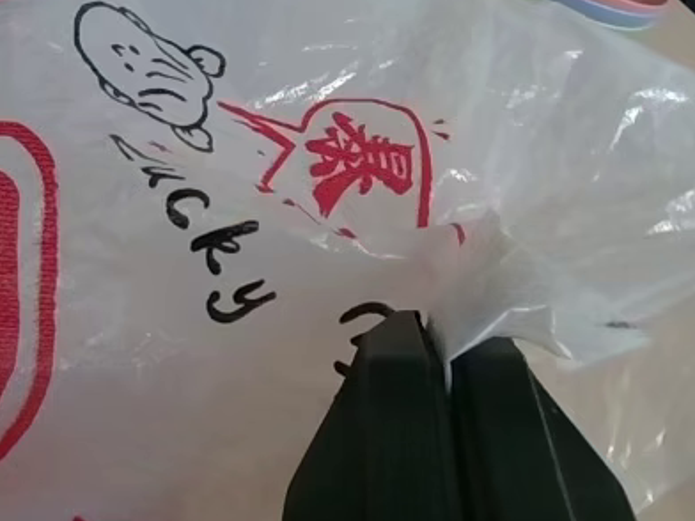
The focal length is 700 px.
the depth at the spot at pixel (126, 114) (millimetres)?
Maybe 124 mm.
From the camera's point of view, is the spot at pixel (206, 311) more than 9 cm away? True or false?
true
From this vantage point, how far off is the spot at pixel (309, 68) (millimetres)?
Looks like 155 mm.
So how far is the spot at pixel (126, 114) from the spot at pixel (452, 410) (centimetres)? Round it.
My estimate is 8 cm.
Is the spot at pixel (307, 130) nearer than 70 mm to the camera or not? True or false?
false
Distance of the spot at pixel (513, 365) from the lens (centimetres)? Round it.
That's 8 cm.
